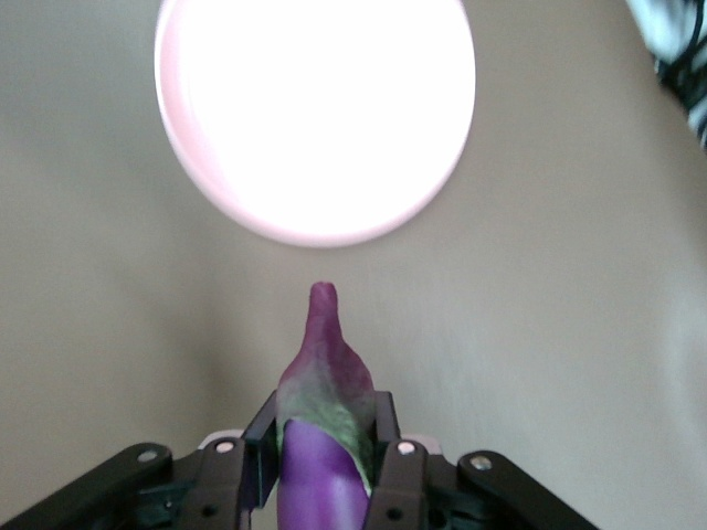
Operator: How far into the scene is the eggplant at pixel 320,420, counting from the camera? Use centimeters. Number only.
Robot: 11.7
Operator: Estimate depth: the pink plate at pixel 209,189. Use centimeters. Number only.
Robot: 27.4
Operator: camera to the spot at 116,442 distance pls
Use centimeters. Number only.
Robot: 31.5
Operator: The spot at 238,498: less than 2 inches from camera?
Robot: No
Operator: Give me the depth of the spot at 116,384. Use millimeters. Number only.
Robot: 308
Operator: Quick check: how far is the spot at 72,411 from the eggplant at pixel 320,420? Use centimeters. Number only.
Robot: 28.0
